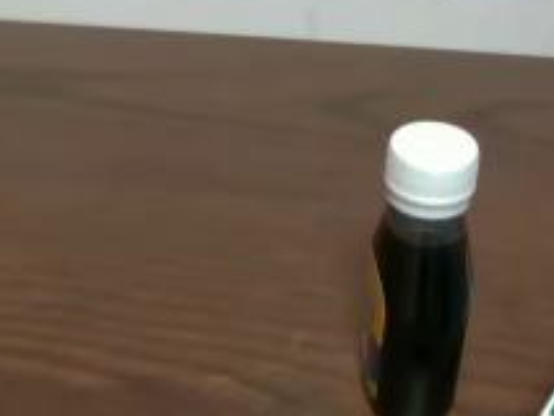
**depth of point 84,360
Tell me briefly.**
The distance between the lens and point 84,360 is 34.7 centimeters.

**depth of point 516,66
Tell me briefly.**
The distance between the lens and point 516,66 is 58.6 centimeters.

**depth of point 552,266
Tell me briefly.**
The distance between the lens and point 552,266 is 39.7 centimeters.

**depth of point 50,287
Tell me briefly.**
The distance between the lens and point 50,287 is 38.5 centimeters.

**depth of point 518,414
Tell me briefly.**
The distance between the lens and point 518,414 is 32.2 centimeters.

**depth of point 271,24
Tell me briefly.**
The distance between the lens and point 271,24 is 61.4 centimeters.

